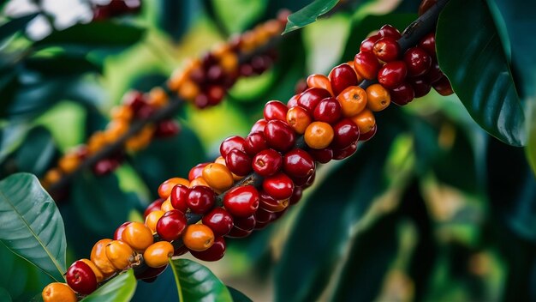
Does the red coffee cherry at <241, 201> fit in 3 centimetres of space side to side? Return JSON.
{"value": true}

